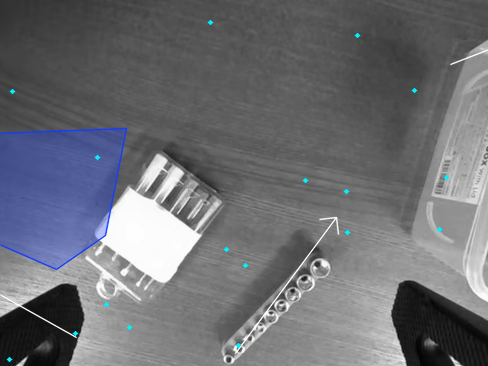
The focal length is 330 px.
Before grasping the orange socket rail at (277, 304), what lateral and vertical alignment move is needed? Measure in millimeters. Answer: right 30 mm and down 134 mm
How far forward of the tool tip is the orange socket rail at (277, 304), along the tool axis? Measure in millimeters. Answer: 127 mm
